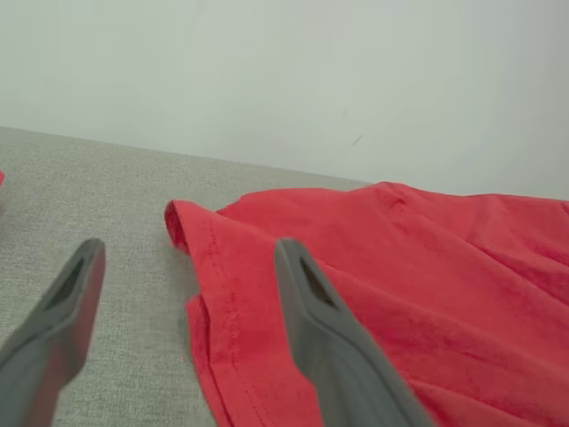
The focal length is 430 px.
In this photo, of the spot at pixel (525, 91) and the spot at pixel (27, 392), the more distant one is the spot at pixel (525, 91).
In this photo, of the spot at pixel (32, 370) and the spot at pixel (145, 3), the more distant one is the spot at pixel (145, 3).
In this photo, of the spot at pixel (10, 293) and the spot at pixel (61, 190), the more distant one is the spot at pixel (61, 190).
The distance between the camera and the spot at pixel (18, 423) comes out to 57 mm.
